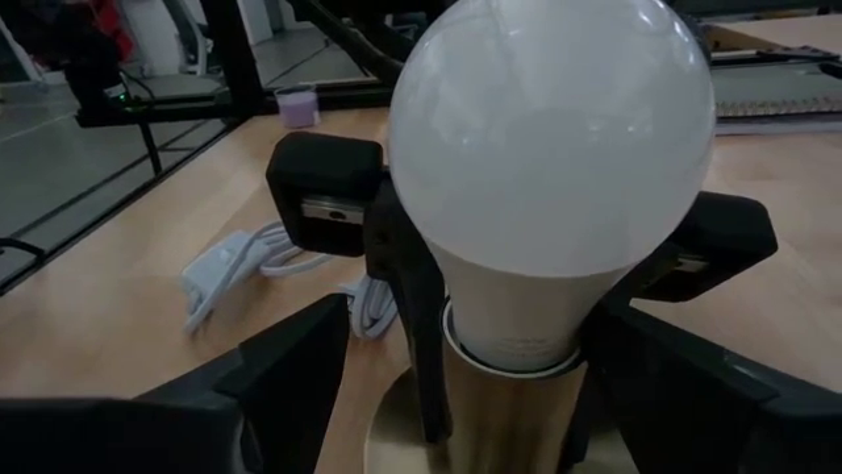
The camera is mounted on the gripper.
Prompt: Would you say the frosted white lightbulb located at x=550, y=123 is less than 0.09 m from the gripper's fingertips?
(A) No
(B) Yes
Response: (B)

